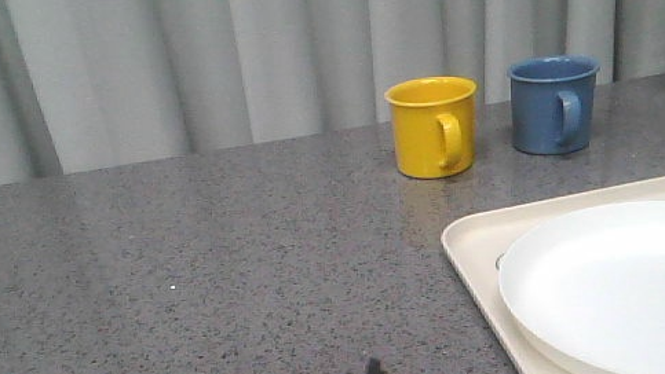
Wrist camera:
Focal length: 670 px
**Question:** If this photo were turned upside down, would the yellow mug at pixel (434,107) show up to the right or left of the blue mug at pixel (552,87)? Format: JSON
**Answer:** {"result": "right"}

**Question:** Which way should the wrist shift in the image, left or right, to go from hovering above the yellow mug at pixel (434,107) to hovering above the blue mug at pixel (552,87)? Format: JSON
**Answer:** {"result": "right"}

